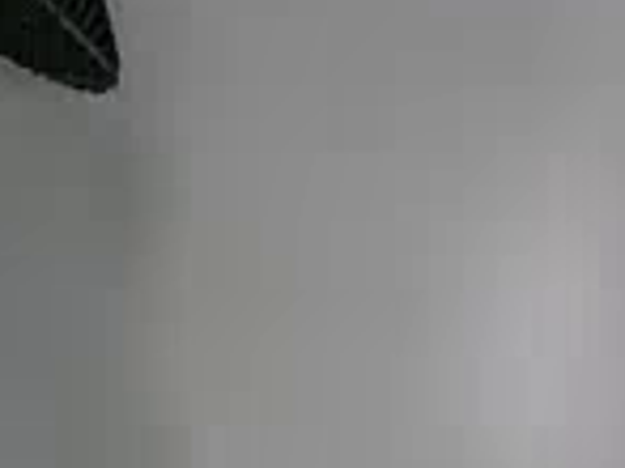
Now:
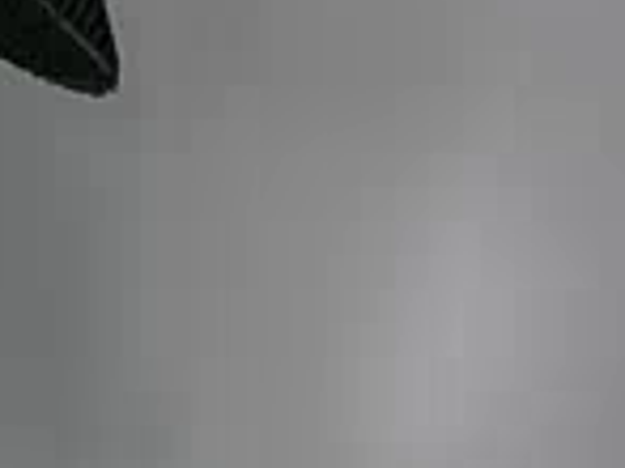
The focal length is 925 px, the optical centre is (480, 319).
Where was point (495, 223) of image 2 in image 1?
[480, 345]
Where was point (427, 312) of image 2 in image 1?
[422, 443]
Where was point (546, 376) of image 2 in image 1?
out of view
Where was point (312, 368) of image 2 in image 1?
out of view
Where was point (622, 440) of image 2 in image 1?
out of view
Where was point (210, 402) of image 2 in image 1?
out of view
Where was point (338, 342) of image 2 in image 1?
out of view
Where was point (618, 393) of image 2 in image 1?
out of view
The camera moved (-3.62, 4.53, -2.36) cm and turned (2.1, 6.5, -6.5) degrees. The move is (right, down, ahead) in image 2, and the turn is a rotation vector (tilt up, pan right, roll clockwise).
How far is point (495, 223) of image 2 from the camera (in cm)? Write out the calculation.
Match in image 1: (480, 345)
Lens distortion: small
Corrected for the turn = (480, 345) rotated by (-2.1, -6.5, 6.5) degrees = (370, 373)
Shift in y = 373 - 223 = 150 px
Pixels from centre = 373 - 319 = 54 px
Depth = (focal length × move down - pixels from centre × move ahead) / shift = (925 × 4.53 - 54 × (-2.36)) / 150 = (4190.25 - (-127.44)) / 150 = 4317.69 / 150 = 28.8 cm
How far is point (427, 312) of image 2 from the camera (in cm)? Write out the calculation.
Match in image 1: (422, 443)
Lens distortion: small
Corrected for the turn = (422, 443) rotated by (-2.1, -6.5, 6.5) degrees = (299, 466)
Shift in y = 466 - 312 = 154 px
Pixels from centre = 466 - 319 = 147 px
Depth = (focal length × move down - pixels from centre × move ahead) / shift = (925 × 4.53 - 147 × (-2.36)) / 154 = (4190.25 - (-346.92)) / 154 = 4537.17 / 154 = 29.5 cm
